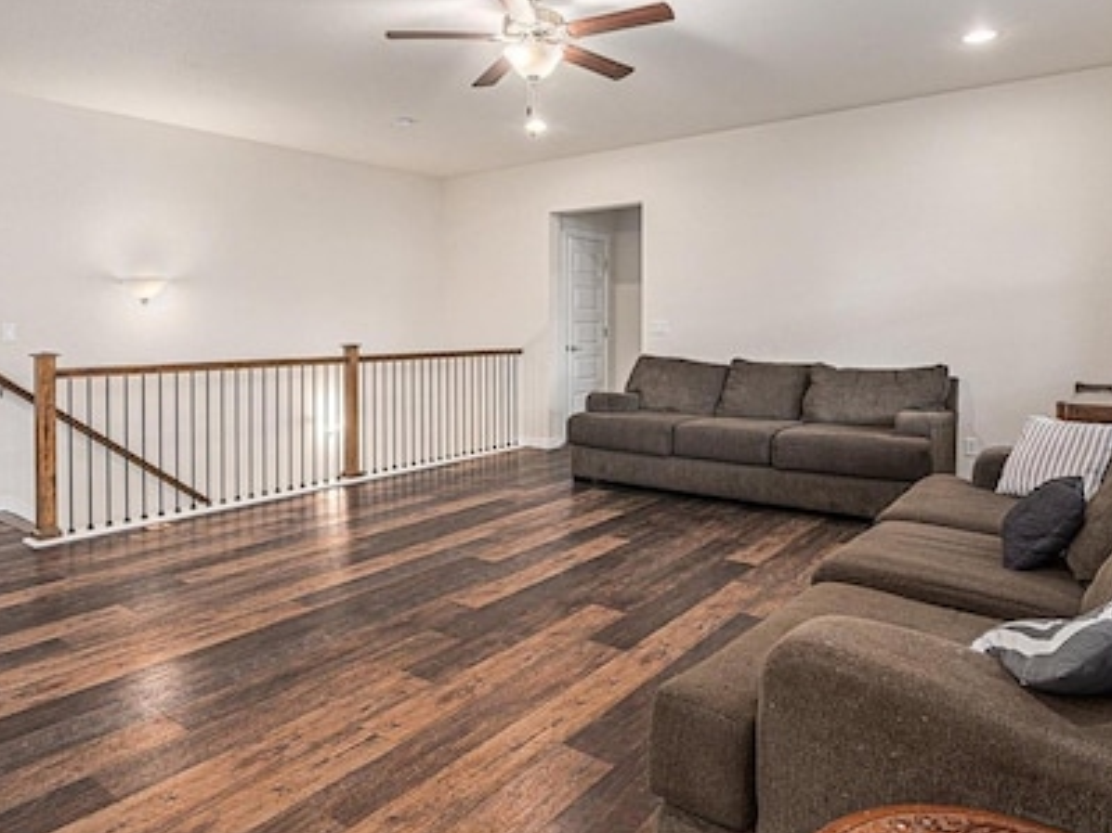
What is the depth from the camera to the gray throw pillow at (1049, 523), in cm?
239.3
